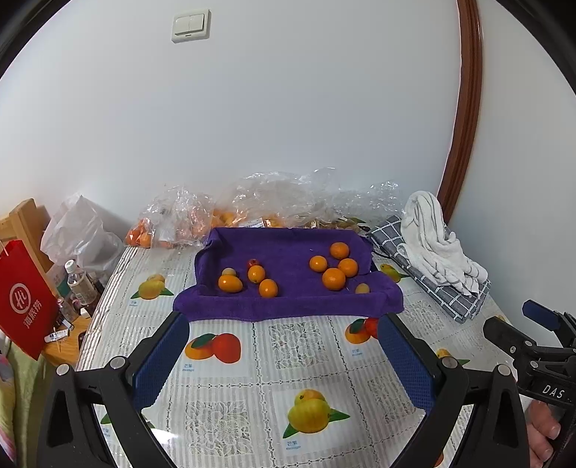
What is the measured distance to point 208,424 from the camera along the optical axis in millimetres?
189

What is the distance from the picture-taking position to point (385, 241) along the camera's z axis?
1.666 feet

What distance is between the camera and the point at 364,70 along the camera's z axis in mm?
442

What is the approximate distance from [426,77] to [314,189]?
49.4 cm

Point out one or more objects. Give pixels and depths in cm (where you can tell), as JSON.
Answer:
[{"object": "white striped towel", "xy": [434, 239], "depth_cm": 43.1}, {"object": "checked grey cloth", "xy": [454, 299], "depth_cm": 36.1}, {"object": "purple towel", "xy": [287, 303], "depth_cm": 33.9}, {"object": "bottle", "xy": [79, 282]}, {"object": "pale small fruit", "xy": [362, 288], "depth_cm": 38.7}, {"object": "red paper bag", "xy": [18, 303]}]

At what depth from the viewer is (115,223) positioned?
1.831ft

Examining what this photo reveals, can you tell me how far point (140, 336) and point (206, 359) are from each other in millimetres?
120

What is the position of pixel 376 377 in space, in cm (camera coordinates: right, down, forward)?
(12.9, 20.2, 26.3)

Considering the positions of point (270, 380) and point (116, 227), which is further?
point (116, 227)

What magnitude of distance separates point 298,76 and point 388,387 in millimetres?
624

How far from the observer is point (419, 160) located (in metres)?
0.60

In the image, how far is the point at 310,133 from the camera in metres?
0.52

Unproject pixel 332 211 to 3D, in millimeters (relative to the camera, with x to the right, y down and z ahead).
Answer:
(105, -53, 536)

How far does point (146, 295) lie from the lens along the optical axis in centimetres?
34.9

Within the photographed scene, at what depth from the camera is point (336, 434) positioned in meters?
0.19

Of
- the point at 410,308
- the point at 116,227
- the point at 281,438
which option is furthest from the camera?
the point at 116,227

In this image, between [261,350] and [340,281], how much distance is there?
0.18 metres

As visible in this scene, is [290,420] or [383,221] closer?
[290,420]
